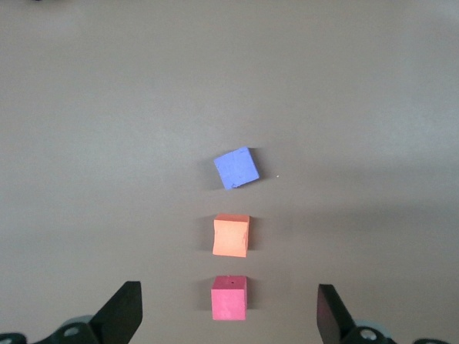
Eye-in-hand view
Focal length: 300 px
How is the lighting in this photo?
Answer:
Soft and fairly even, with gentle shadows.
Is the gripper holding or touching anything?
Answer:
No, the gripper fingers are open and do not appear to be holding anything.
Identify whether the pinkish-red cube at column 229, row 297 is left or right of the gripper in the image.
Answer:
Left.
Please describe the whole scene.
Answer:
Three colored blocks, one blue, one orange and one pink, sit in a rough column on a plain grayish surface. Two dark gripper fingers reach in from the bottom corners of the view. The rest of the surface is mostly empty.
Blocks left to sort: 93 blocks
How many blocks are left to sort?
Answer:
93 blocks
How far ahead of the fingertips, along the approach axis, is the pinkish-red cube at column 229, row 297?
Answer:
35.7 cm.
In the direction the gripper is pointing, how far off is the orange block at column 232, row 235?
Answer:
35.2 cm.
